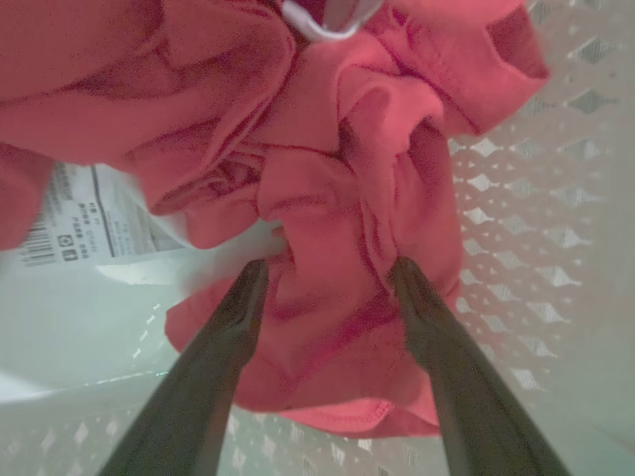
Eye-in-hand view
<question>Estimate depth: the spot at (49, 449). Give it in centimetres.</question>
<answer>Roughly 14.5 centimetres.</answer>
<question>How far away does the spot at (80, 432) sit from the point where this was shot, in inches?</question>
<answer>It's 6.0 inches away.</answer>
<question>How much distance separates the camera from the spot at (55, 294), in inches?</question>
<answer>Around 6.1 inches.</answer>
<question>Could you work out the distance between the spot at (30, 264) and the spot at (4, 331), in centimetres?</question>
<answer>The distance is about 3.4 centimetres.</answer>
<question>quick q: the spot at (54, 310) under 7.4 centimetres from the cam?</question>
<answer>no</answer>
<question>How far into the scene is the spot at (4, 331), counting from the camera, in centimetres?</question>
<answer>Roughly 15.0 centimetres.</answer>
